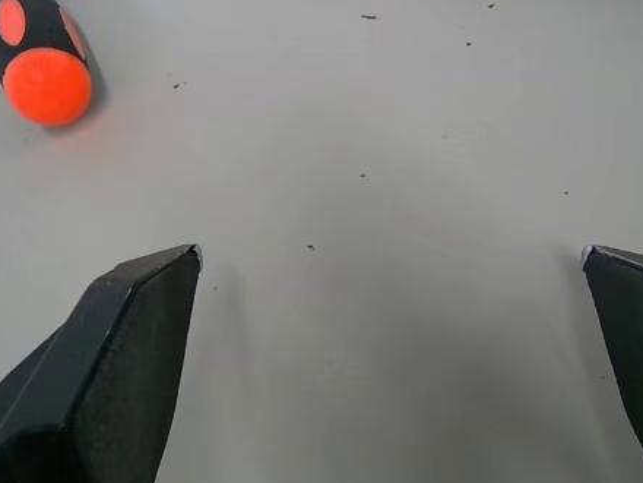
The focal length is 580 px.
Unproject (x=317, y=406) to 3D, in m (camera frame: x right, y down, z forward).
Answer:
(-0.001, 0.030, 0.107)

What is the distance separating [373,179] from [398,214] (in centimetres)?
1.2

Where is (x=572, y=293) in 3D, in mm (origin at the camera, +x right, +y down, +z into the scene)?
(47, 10, 106)

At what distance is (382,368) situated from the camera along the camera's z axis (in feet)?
0.354

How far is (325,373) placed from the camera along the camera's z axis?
11.0cm

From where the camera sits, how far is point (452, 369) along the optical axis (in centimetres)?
10.4

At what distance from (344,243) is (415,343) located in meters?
0.028

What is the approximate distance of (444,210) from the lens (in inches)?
4.85

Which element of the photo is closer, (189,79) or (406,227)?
(406,227)

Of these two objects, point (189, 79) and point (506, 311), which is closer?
point (506, 311)

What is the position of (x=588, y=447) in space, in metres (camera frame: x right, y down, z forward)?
(0.044, 0.034, 0.092)

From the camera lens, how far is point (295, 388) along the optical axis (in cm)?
10.9

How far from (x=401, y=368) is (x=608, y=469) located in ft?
0.124

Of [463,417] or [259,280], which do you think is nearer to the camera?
[463,417]

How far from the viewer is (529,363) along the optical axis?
0.101 metres

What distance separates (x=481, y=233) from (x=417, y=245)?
1.3 cm

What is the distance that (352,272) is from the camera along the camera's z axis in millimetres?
120

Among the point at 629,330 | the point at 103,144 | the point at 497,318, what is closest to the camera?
the point at 629,330

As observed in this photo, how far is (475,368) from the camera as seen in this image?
0.339 feet

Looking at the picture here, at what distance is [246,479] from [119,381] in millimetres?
43

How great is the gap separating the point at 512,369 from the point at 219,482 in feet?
0.182

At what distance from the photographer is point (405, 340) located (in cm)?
11.0

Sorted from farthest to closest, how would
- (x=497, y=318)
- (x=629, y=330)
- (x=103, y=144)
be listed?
(x=103, y=144) → (x=497, y=318) → (x=629, y=330)
